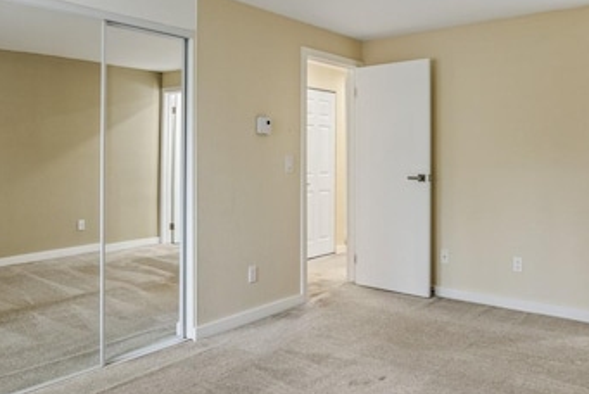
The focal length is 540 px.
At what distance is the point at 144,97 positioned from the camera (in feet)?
11.8

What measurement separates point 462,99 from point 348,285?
2.09m

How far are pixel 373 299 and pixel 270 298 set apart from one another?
99 cm

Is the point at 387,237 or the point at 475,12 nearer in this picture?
the point at 475,12

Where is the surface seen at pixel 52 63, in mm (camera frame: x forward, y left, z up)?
(3145, 1383, 777)

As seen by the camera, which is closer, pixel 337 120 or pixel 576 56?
pixel 576 56

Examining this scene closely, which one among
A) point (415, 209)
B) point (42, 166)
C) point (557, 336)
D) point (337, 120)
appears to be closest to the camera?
point (42, 166)

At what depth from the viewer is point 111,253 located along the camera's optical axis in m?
3.47

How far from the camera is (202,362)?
3.45 metres

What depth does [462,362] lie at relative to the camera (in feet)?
11.0

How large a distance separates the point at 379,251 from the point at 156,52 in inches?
109

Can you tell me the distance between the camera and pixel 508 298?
14.7 feet

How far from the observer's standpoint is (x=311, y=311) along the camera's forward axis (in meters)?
4.46

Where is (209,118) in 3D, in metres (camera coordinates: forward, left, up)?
(3.87, 0.60, 0.57)

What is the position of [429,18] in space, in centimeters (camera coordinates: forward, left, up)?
(439, -114, 151)

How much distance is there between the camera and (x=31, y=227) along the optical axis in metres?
3.13

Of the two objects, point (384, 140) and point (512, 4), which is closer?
point (512, 4)

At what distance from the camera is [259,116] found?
4233 mm

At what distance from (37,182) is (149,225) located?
2.57 ft

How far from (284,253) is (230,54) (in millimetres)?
1662

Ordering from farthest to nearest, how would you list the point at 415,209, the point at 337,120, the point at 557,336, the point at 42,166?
the point at 337,120 > the point at 415,209 > the point at 557,336 > the point at 42,166

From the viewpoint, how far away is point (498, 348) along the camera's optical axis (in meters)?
3.55

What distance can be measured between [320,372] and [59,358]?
1.54 meters
